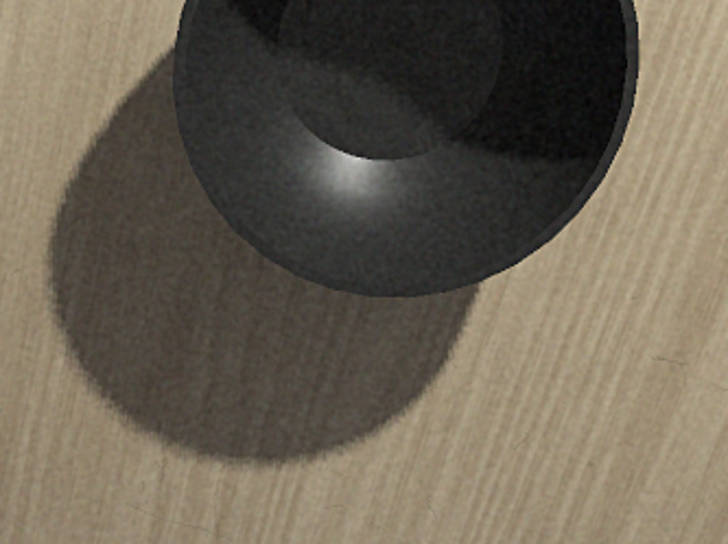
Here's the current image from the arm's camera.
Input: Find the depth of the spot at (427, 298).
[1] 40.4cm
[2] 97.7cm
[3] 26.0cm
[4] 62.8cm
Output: 1
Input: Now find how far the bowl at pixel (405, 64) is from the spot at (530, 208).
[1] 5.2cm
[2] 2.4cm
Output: 1
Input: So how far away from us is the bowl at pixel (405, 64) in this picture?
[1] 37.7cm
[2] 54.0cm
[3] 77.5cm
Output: 1
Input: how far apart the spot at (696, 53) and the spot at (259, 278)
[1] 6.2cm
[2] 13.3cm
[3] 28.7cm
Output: 2
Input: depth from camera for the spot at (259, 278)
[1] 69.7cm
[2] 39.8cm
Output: 2
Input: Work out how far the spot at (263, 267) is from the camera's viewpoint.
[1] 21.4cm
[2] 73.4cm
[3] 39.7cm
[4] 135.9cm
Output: 3
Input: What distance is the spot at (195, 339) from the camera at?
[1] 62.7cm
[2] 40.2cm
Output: 2
